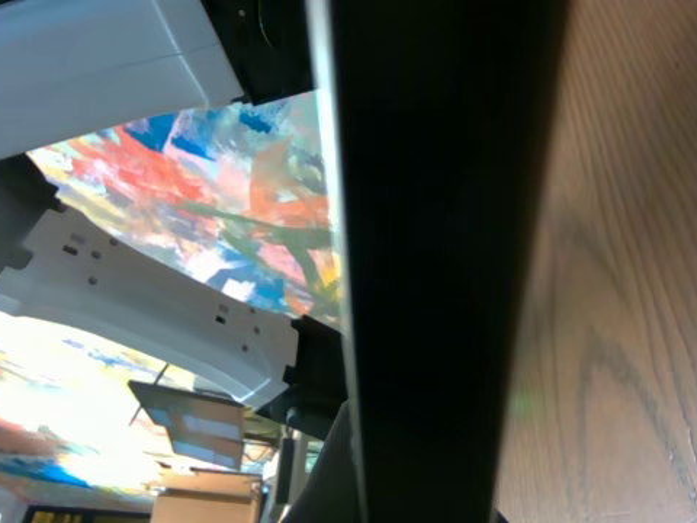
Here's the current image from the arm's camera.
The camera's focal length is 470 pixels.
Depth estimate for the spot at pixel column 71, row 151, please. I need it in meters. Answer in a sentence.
The distance between the lens and the spot at pixel column 71, row 151 is 1.029 meters.
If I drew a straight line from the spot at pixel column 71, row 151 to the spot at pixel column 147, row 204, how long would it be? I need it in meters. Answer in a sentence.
The distance from the spot at pixel column 71, row 151 to the spot at pixel column 147, row 204 is 0.186 meters.
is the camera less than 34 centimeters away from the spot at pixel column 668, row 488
yes
